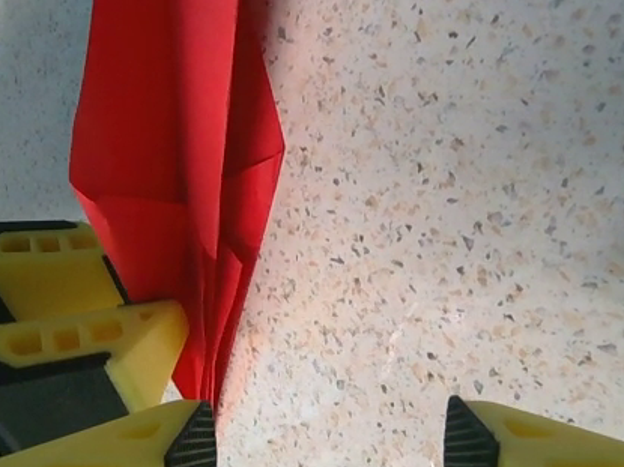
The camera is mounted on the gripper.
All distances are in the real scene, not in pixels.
distance from point <262, 365> to point <247, 400> is roughly 0.020 m
Point <199, 215> is at a depth of 0.181 m.
The distance from the camera to point <262, 365> exceeds that to the paper seen at <178, 113> by 0.033 m.
The distance from the camera to point <247, 400> comes out to 0.220 m.
